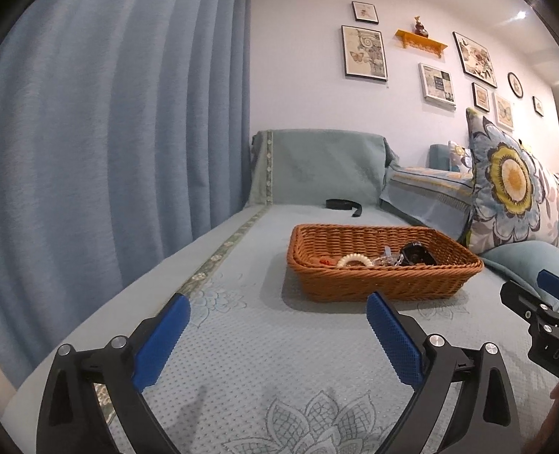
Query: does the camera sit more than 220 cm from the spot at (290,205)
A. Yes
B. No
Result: B. No
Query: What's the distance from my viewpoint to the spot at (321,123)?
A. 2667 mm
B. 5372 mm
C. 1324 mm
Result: C. 1324 mm
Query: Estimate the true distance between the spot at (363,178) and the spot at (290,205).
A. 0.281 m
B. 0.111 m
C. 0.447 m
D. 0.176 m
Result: C. 0.447 m
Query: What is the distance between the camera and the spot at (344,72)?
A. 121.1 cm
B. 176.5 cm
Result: A. 121.1 cm
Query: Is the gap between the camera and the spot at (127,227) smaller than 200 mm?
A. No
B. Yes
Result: A. No
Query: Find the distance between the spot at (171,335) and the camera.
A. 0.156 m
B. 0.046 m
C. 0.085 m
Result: C. 0.085 m
